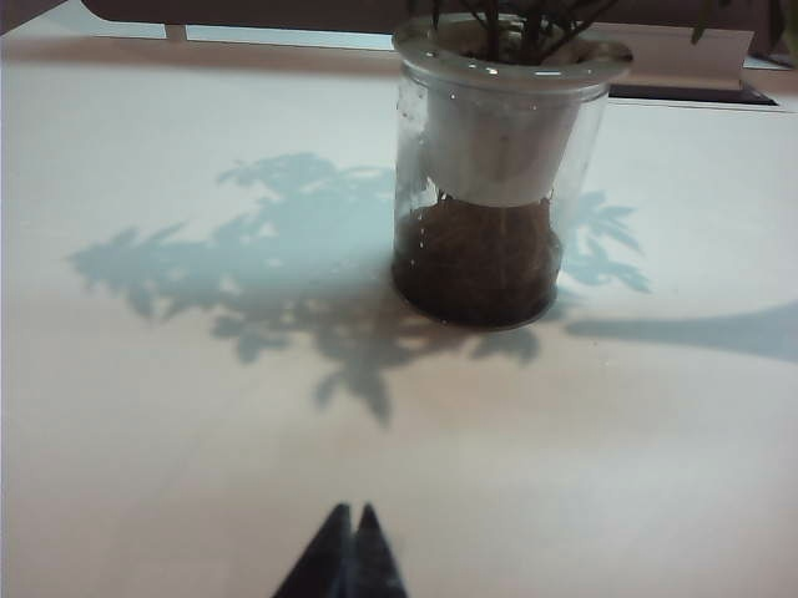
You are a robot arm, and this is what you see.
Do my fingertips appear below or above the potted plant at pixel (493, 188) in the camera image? below
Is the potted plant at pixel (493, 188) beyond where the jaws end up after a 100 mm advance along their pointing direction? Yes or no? yes
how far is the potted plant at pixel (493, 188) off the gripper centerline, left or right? right 0.049 m
